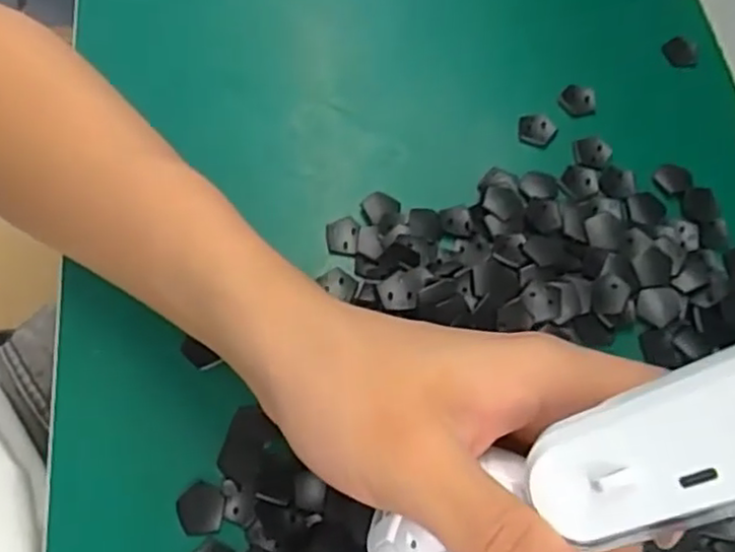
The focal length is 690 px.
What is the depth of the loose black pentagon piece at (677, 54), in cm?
38.1
